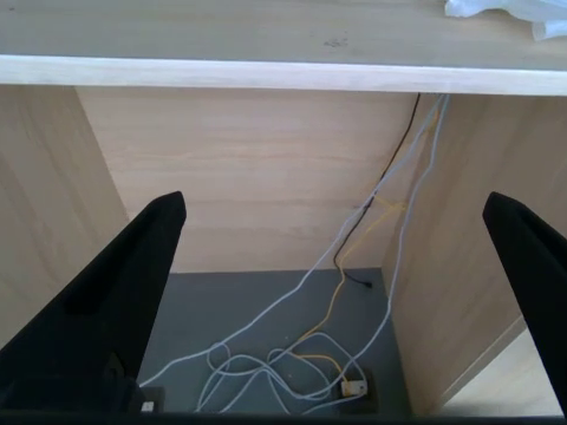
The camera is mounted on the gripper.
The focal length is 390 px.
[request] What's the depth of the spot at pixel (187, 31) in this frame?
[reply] 26.4 centimetres.
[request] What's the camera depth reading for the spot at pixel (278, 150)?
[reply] 92.4 centimetres.
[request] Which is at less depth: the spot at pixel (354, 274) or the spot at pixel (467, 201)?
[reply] The spot at pixel (467, 201).
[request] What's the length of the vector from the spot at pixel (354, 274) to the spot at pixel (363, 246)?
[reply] 12.1 centimetres.
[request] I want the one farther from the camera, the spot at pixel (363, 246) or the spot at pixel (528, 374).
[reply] The spot at pixel (363, 246).
